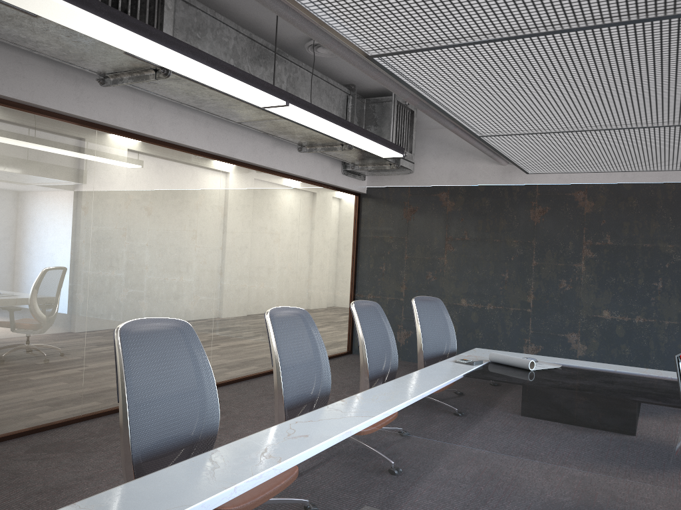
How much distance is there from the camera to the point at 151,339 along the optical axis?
2.30 metres

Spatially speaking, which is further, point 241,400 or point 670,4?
point 241,400

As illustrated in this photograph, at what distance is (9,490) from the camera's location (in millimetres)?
3423

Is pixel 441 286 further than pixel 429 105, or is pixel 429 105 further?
pixel 441 286

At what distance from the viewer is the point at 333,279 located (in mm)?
8390

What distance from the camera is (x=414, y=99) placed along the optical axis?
496cm

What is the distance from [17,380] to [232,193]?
2.85 metres

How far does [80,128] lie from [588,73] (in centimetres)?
381

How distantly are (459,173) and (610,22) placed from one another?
6.26 metres

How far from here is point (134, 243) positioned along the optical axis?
17.1 ft

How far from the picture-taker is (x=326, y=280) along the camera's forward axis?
27.0 ft

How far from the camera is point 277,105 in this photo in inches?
156

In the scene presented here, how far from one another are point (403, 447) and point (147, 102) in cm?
405

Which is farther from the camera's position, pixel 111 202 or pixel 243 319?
pixel 243 319

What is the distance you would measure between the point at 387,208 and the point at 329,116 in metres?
4.38

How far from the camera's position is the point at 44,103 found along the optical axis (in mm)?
4298

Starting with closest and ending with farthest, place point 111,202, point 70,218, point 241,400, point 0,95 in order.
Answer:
point 0,95 → point 70,218 → point 111,202 → point 241,400

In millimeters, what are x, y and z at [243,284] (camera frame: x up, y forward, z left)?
(-332, 6610, 1085)

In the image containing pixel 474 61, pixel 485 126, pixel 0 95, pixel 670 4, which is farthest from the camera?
pixel 0 95

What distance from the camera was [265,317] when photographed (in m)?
3.03

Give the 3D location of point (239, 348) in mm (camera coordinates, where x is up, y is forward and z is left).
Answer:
(-1044, 6588, 1133)

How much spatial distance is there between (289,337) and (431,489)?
140cm

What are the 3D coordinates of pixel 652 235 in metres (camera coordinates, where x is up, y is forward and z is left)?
(0.23, 7.04, -3.73)
